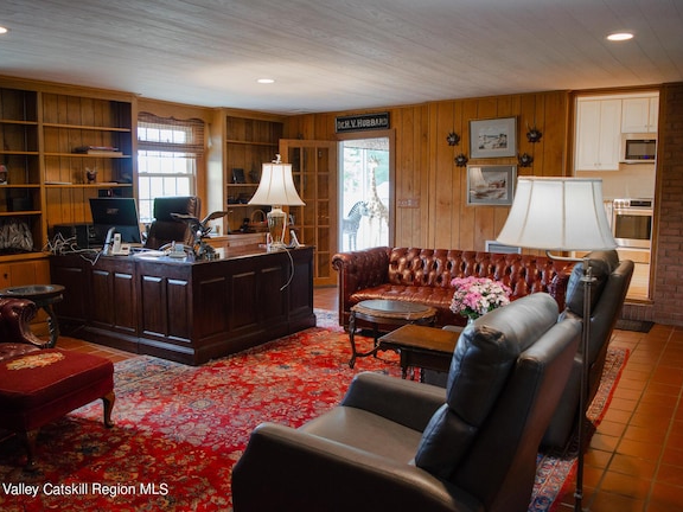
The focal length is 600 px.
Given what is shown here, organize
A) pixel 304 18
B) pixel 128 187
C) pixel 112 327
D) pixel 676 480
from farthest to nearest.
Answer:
1. pixel 128 187
2. pixel 112 327
3. pixel 304 18
4. pixel 676 480

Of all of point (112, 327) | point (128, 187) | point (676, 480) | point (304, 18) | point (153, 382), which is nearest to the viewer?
point (676, 480)

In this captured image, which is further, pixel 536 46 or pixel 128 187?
pixel 128 187

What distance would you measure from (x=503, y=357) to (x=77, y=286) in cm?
471

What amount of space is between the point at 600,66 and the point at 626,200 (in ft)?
8.95

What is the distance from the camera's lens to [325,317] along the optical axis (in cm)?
631

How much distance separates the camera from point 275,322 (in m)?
5.40

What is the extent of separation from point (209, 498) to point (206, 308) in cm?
218

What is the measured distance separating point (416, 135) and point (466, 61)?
261cm

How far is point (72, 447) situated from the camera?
10.3 feet

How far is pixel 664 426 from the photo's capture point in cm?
361

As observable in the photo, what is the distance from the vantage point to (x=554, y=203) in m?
2.31

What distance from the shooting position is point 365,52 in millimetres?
4490

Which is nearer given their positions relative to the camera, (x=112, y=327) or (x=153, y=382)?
(x=153, y=382)

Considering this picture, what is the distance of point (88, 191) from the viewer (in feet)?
21.0

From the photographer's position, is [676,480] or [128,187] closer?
[676,480]

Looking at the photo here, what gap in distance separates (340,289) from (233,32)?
2.59 meters

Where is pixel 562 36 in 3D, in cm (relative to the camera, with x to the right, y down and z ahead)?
(149, -148, 408)

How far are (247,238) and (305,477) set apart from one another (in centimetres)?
618

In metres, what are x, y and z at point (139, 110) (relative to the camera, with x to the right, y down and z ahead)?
(-2.33, -1.68, 6.89)

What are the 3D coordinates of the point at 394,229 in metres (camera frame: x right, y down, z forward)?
(0.68, -0.35, 7.81)

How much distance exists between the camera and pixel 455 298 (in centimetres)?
354

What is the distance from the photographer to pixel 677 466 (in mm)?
3090
